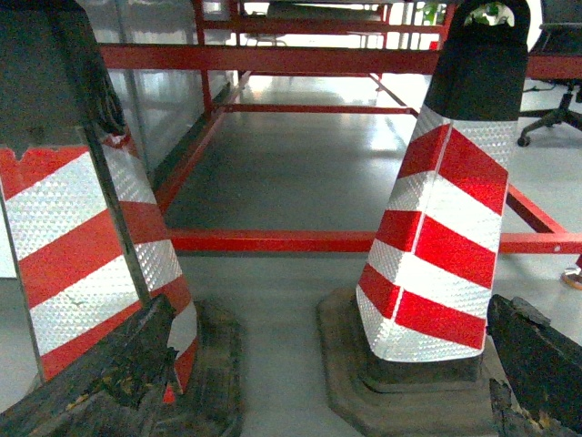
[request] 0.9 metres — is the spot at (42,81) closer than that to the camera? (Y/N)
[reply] Y
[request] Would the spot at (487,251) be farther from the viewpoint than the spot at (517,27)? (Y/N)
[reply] Y
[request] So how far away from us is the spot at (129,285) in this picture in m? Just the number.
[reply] 0.459
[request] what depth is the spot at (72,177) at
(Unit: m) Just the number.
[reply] 0.410
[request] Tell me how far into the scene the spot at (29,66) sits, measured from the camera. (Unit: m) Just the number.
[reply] 0.365
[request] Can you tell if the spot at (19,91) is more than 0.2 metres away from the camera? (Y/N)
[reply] Y
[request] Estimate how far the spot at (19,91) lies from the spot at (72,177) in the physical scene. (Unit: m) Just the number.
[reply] 0.095
